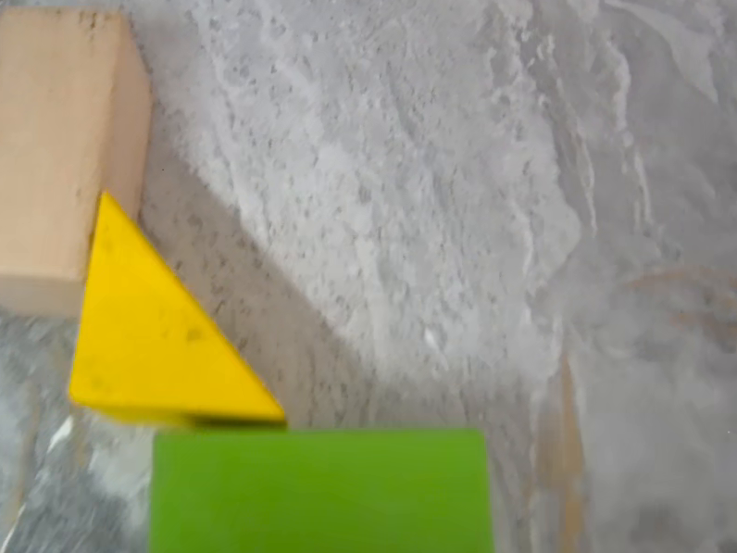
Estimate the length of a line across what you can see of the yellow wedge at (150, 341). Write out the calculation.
True size ≈ 2.9 cm
Edge pixels: (75, 402), (199, 303)
Size in the image = √((199 - 75)² + (402 - 303)²) = 159 px
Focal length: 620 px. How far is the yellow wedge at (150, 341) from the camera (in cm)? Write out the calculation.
Distance = focal length × true size / size in the image = 620 × 2.9 / 159 = 11.3 cm
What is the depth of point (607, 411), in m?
0.14
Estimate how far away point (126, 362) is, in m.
0.12
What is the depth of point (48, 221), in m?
0.13
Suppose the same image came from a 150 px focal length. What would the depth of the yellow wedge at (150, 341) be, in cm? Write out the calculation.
Distance = focal length × true size / size in the image = 150 × 2.9 / 159 = 2.7 cm
